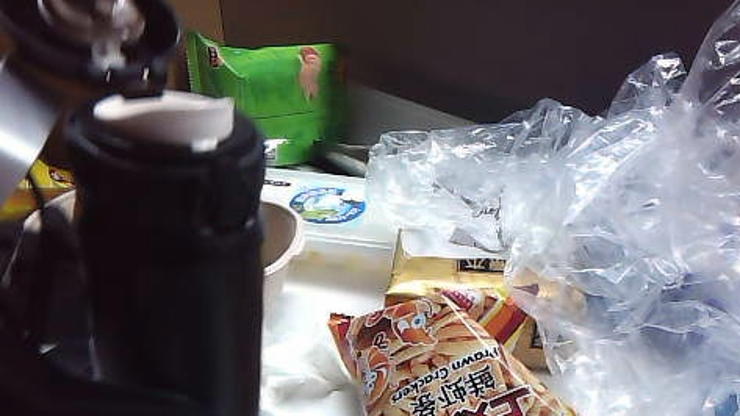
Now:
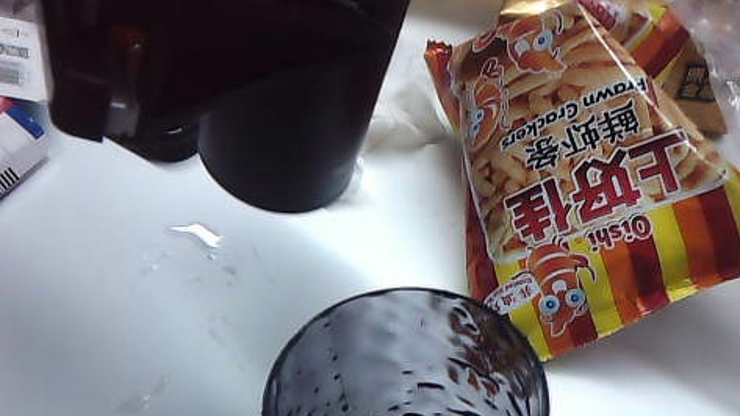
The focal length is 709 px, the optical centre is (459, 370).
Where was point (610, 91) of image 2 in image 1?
[472, 358]
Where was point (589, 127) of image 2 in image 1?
[457, 385]
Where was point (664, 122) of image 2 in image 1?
[514, 379]
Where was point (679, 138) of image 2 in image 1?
[527, 391]
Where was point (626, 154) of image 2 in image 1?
[488, 404]
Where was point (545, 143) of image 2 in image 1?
[425, 398]
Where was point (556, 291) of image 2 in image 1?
out of view
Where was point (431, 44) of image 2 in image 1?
[332, 315]
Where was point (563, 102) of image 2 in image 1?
[437, 367]
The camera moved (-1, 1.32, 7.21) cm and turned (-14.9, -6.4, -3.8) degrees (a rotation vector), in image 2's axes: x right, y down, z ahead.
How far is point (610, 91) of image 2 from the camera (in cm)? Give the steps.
In image 1: (472, 358)
Lens distortion: small
With the camera's turn undone = (472, 358) rotated by (14.9, 6.4, 3.8) degrees = (561, 171)
Parallax in y = 171 - 91 = 80 px
Pixels from centre = 171 - 370 = -199 px
Depth = (focal length * move down - pixels from centre * move ahead) / parallax = (709 * 1.32 - (-199) * 7.21) / 80 = (935.88 - (-1434.79)) / 80 = 2370.67 / 80 = 29.6 cm
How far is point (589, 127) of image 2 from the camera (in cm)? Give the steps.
In image 1: (457, 385)
Lens distortion: small
With the camera's turn undone = (457, 385) rotated by (14.9, 6.4, 3.8) degrees = (543, 199)
Parallax in y = 199 - 127 = 72 px
Pixels from centre = 199 - 370 = -171 px
Depth = (focal length * move down - pixels from centre * move ahead) / parallax = (709 * 1.32 - (-171) * 7.21) / 72 = (935.88 - (-1232.91)) / 72 = 2168.79 / 72 = 30.1 cm
